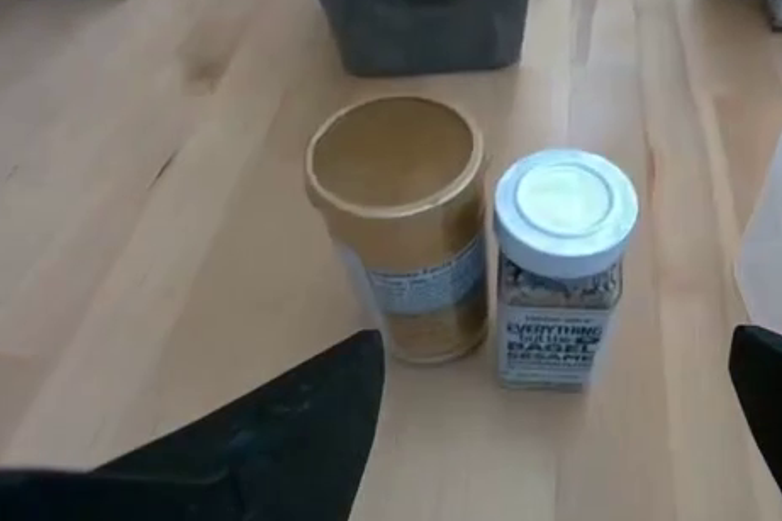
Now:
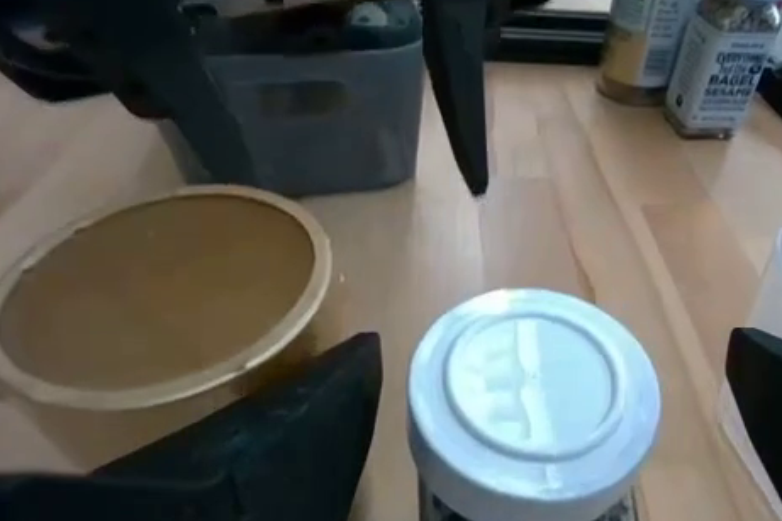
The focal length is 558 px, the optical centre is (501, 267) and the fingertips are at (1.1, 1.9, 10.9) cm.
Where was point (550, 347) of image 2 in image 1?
[579, 183]
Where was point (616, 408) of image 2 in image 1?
[608, 217]
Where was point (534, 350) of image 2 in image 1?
[570, 184]
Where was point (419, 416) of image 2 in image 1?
[499, 211]
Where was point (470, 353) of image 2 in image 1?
[532, 182]
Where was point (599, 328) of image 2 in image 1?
[609, 175]
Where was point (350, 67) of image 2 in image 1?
out of view
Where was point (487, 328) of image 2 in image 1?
[546, 168]
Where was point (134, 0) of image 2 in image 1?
out of view
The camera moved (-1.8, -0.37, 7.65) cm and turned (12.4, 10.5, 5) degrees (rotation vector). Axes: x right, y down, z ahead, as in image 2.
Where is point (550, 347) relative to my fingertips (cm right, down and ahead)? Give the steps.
Match in image 1: (579, 183)
Lens distortion: small
With the camera's turn undone = (579, 183) rotated by (-12.4, -10.5, -5) degrees = (473, 303)
Shift in x = 473 − 550 = -77 px
Pixels from centre = 473 − 501 = -28 px
Depth = (focal length × move right − pixels from centre × move ahead) / shift = (558 × (-1.8) − (-28) × 7.65) / (-77) = (-1004.4 − (-214.2)) / (-77) = -790.2 / (-77) = 10.3 cm
Right of the camera = (x − centre x) × depth / focal length = (550 − 501) × 10.3 / 558 = 0.9 cm
Down from the camera = (y − centre y) × depth / focal length = (347 − 267) × 10.3 / 558 = 1.5 cm
Offset = (right, down, depth) − fingertips = (0.9, 1.5, 10.3) − (1.1, 1.9, 10.9) = (-0.2, -0.4, -0.6) cm
If I closed now, would that point be between the fingertips? yes
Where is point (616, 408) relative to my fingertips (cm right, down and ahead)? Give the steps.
Match in image 1: (608, 217)
Lens distortion: small
With the camera's turn undone = (608, 217) rotated by (-12.4, -10.5, -5) degrees = (505, 334)
Shift in x = 505 − 616 = -111 px
Pixels from centre = 505 − 501 = 4 px
Depth = (focal length × move right − pixels from centre × move ahead) / shift = (558 × (-1.8) − 4 × 7.65) / (-111) = (-1004.4 − 30.6) / (-111) = -1035 / (-111) = 9.3 cm
Right of the camera = (x − centre x) × depth / focal length = (616 − 501) × 9.3 / 558 = 1.9 cm
Down from the camera = (y − centre y) × depth / focal length = (408 − 267) × 9.3 / 558 = 2.4 cm
Offset = (right, down, depth) − fingertips = (1.9, 2.4, 9.3) − (1.1, 1.9, 10.9) = (0.8, 0.5, -1.6) cm
If I closed now, would that point be between the fingertips? yes
